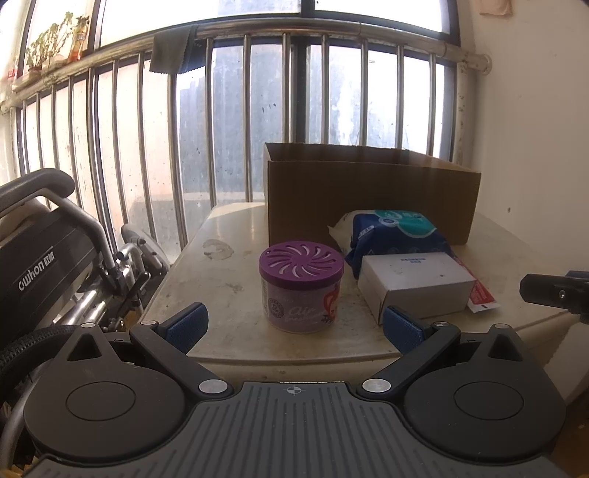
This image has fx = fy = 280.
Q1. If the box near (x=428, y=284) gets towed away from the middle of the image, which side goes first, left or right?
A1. right

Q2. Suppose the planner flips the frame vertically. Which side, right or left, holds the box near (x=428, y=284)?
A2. right

